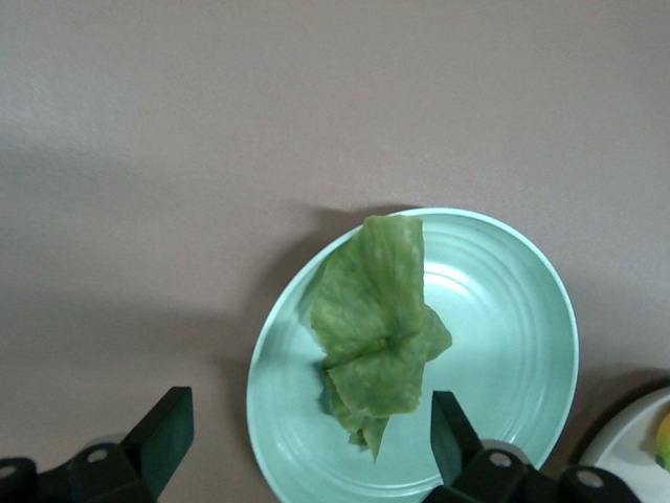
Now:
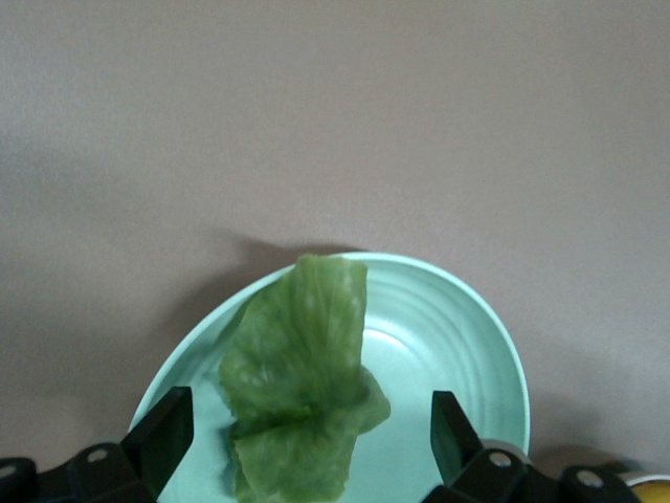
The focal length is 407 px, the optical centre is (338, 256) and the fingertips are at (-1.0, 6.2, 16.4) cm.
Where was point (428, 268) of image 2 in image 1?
[476, 216]
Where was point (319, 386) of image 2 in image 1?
[392, 321]
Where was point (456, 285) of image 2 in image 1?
[503, 229]
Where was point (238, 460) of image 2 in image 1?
[332, 384]
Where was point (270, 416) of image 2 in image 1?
[353, 349]
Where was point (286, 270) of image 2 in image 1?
[355, 230]
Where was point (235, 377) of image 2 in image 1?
[323, 320]
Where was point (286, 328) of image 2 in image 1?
[360, 277]
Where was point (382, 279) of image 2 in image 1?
[436, 229]
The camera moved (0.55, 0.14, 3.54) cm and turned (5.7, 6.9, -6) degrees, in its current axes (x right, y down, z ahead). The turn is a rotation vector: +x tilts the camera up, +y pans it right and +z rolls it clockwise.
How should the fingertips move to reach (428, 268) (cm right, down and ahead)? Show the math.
Match in image 1: (476, 216)
Lens distortion: small
With the camera's turn undone = (476, 216) rotated by (-5.7, -6.9, 6) degrees = (424, 269)
Parallax in x = 424 - 428 = -4 px, too small to triangulate
Depth ≈ 17.9 cm
Right of the camera = (x - centre x) × depth / focal length = (428 - 338) × 17.9 / 407 = 4.0 cm
Down from the camera = (y - centre y) × depth / focal length = (268 - 256) × 17.9 / 407 = 0.5 cm
Offset = (right, down, depth) - fingertips = (4.0, 0.5, 17.9) - (-1.0, 6.2, 16.4) = (5.0, -5.7, 1.5) cm
Between the fingers? no
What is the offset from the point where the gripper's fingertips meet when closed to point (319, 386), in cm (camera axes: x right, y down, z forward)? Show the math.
Match in image 1: (392, 321)
Lens distortion: small
With the camera's turn undone = (392, 321) rotated by (-5.7, -6.9, 6) degrees = (334, 365)
Parallax in y = 365 - 386 = -21 px
Pixels from centre = 365 - 256 = 109 px
Depth = (focal length × move down - pixels from centre × move ahead) / parallax = (407 × 0.14 - 109 × 3.54) / (-21) = (56.98 - 385.86) / (-21) = -328.88 / (-21) = 15.7 cm
Right of the camera = (x - centre x) × depth / focal length = (319 - 338) × 15.7 / 407 = -0.7 cm
Down from the camera = (y - centre y) × depth / focal length = (386 - 256) × 15.7 / 407 = 5.0 cm
Offset = (right, down, depth) - fingertips = (-0.7, 5.0, 15.7) - (-1.0, 6.2, 16.4) = (0.3, -1.2, -0.7) cm
Between the fingers? maybe
